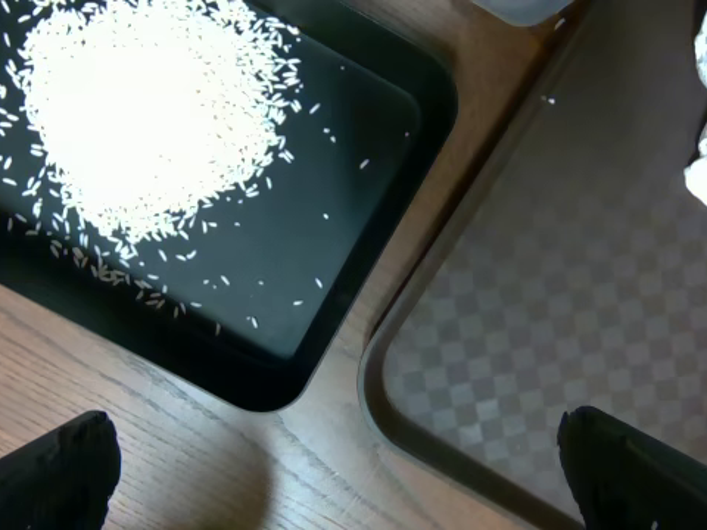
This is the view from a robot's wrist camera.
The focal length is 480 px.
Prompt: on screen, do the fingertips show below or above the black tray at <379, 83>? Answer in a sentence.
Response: In the image, the fingertips are below the black tray at <379, 83>.

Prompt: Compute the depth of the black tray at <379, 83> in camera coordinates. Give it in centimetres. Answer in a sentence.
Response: The z-distance from the camera to the black tray at <379, 83> is 24.7 cm.

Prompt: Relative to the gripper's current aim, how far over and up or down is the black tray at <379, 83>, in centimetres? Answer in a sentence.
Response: The planar move that aligns the end effector with the black tray at <379, 83> is 2.3 cm right and 4.9 cm up.

